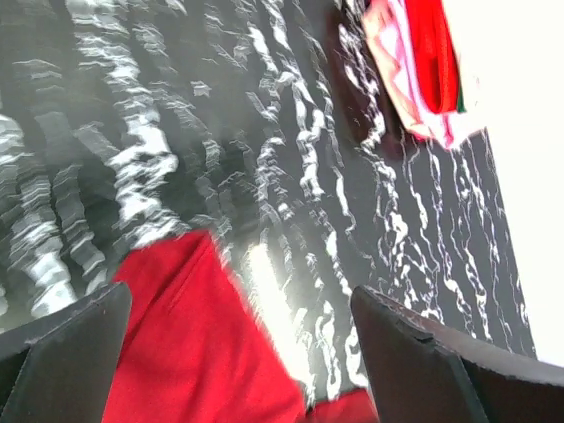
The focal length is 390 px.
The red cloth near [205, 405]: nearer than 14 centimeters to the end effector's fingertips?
no
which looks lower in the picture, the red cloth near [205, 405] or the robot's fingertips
the red cloth near [205, 405]
